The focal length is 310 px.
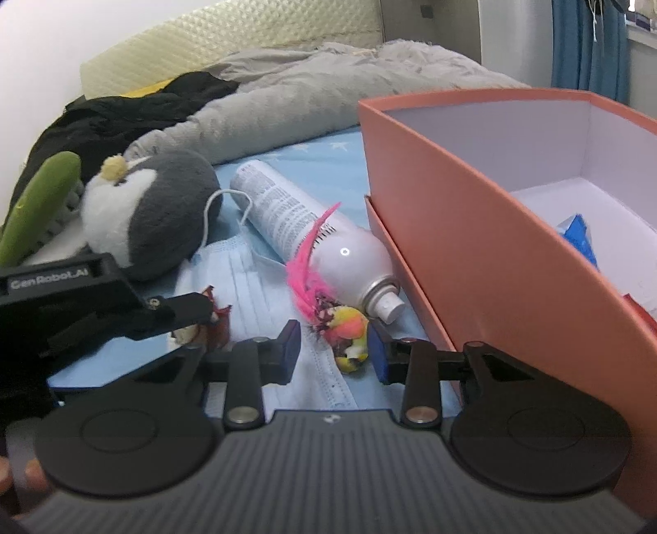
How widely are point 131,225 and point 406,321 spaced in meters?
0.226

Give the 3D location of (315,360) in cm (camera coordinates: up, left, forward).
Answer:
(-6.5, 1.1, 17.7)

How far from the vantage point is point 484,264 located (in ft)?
0.330

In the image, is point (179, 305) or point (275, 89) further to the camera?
point (275, 89)

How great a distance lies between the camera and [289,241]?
21.4 cm

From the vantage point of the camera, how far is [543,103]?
0.756 ft

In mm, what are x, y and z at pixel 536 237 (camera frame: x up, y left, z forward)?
(5, -54, 68)

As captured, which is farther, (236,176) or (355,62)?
(355,62)

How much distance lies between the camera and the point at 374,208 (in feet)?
0.836

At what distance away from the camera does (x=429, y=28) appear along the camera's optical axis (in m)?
1.510

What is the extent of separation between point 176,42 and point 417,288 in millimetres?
1817

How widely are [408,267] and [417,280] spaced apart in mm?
14

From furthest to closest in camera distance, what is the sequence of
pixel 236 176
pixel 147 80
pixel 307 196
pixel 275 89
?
1. pixel 147 80
2. pixel 275 89
3. pixel 236 176
4. pixel 307 196

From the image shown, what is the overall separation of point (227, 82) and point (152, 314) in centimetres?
73.1

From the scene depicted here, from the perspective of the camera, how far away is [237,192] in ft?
0.910

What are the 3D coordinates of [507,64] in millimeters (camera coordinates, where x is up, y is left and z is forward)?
(1140, -1047, 1347)

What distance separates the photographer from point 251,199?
10.53 inches

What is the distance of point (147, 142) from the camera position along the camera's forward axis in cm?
39.6

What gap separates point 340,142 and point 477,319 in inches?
15.03

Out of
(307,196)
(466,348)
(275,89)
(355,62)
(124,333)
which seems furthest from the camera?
(355,62)

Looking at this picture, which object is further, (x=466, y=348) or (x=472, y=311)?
(x=472, y=311)

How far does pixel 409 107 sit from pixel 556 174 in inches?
8.45

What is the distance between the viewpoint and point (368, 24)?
4.637 feet
